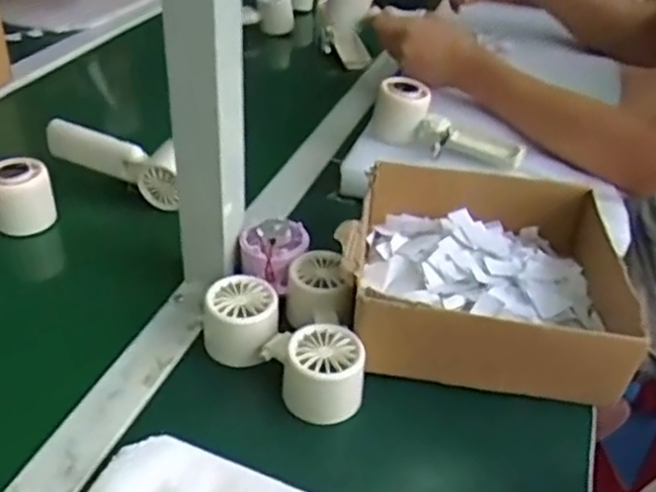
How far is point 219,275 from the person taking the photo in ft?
1.832

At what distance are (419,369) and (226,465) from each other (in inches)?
6.14

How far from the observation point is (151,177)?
66.1 centimetres

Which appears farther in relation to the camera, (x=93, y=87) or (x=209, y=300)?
(x=93, y=87)

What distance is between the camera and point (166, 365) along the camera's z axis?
0.507 meters

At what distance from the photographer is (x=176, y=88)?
18.84 inches

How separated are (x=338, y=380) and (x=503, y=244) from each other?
0.700 ft

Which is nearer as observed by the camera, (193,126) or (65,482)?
(65,482)

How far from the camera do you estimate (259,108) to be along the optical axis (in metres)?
1.043

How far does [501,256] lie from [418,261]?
2.81 inches

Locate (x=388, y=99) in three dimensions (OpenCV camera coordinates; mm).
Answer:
(63, -152, 716)

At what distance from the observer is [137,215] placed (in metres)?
0.819

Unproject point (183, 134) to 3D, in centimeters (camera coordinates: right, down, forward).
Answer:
(-10.5, -8.1, 49.8)

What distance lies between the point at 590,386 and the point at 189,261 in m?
0.319

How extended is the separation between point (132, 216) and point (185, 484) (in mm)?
466

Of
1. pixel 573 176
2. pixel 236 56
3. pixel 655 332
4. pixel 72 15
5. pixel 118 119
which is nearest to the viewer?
pixel 236 56

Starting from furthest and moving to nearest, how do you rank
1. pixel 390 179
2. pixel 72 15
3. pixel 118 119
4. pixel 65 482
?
pixel 118 119
pixel 72 15
pixel 390 179
pixel 65 482

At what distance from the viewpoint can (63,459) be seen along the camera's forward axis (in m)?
0.438

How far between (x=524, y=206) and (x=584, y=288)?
3.50 inches

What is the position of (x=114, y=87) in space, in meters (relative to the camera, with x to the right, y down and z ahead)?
(-0.346, -0.257, 1.106)

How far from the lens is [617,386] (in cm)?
48.0

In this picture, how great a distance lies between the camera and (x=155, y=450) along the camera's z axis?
435mm

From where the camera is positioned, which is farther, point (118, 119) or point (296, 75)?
point (118, 119)
